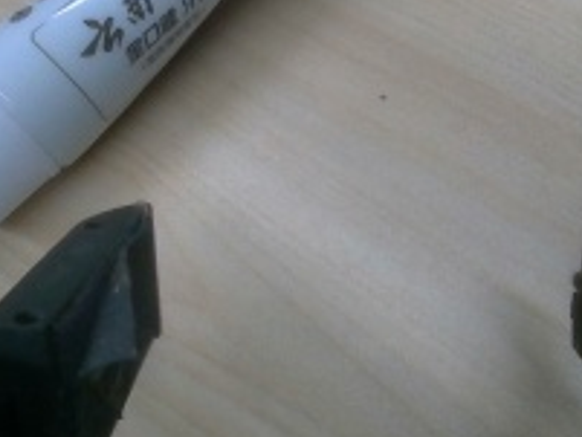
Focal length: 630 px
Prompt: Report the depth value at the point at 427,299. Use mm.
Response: Its depth is about 123 millimetres.

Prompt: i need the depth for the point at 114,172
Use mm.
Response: Around 139 millimetres.

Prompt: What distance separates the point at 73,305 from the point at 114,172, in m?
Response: Close to 0.077 metres.

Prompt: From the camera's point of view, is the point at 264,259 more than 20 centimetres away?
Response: no

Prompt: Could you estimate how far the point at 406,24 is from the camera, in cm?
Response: 14.8 centimetres or so.

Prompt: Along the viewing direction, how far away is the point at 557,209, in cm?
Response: 12.7 centimetres, roughly.

